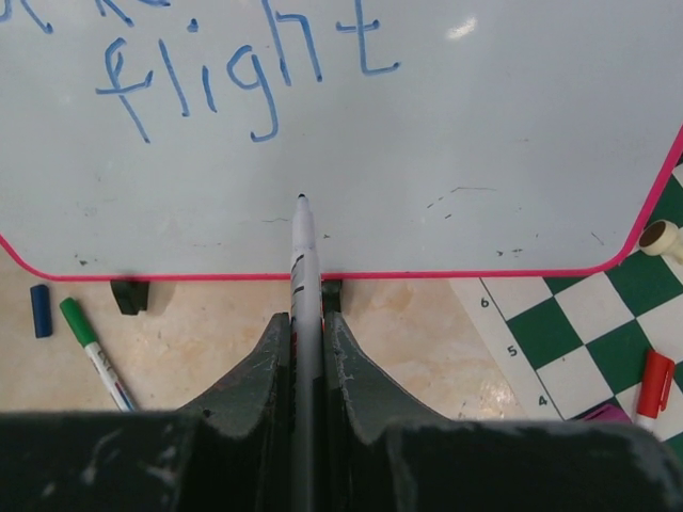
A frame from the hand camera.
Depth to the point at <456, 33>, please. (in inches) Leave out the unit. 8.3
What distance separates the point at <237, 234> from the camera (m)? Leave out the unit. 0.301
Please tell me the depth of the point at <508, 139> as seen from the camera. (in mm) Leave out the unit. 243
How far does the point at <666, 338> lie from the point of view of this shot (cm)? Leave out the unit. 30.6
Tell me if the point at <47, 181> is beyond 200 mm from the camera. Yes
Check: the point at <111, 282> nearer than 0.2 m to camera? No
